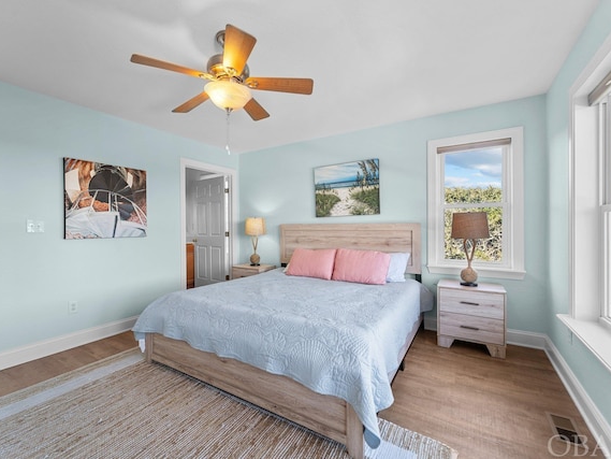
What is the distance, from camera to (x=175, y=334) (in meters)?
2.05

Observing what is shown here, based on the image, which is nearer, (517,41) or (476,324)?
(517,41)

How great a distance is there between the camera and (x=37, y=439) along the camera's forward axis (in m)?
1.50

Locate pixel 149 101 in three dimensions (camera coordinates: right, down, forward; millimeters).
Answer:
(-1514, -1239, 2644)

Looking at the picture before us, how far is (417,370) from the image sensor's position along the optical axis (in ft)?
7.61

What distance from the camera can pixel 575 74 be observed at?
1994 mm

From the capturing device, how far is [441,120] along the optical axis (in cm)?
312

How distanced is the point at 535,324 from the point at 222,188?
170 inches

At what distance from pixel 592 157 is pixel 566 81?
2.13ft

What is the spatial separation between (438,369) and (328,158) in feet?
8.78

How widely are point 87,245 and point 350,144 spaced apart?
3.21 meters

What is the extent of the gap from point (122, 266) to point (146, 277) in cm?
32

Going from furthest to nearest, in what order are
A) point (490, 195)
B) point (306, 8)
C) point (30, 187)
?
1. point (490, 195)
2. point (30, 187)
3. point (306, 8)

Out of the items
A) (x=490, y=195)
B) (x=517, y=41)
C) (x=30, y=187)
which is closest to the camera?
(x=517, y=41)

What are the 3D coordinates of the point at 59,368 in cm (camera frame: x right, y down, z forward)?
(-207, 116, 226)

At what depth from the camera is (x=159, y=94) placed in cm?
250

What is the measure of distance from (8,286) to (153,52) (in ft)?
7.53

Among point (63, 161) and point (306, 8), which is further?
point (63, 161)

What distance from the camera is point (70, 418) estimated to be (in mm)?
1657

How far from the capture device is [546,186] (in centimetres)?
268

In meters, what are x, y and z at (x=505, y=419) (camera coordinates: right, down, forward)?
(1.20, 1.14, 1.73)

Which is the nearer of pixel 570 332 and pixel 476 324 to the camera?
pixel 570 332

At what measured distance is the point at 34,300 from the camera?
2.43 m
